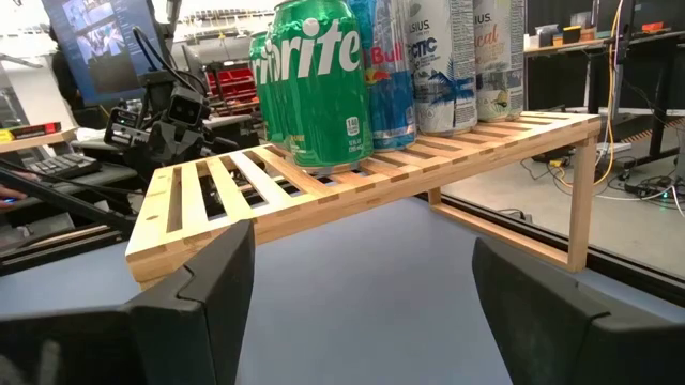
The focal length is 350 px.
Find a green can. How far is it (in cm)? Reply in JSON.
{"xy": [313, 47], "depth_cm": 23.6}
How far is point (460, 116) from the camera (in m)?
0.325
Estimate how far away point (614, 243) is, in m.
1.810
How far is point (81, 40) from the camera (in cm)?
124.5
